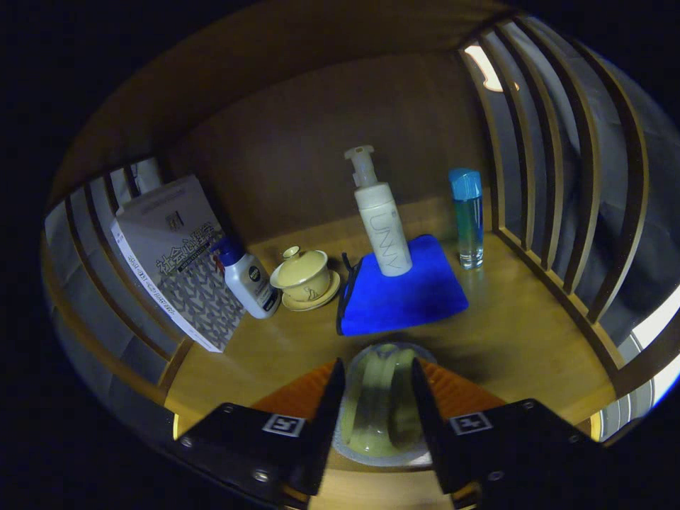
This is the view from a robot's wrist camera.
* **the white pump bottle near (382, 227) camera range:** 264 millimetres.
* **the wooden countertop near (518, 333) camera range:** 159 millimetres.
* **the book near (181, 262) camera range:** 256 millimetres.
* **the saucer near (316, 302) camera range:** 291 millimetres.
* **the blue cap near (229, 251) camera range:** 274 millimetres.
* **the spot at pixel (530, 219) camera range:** 205 millimetres.
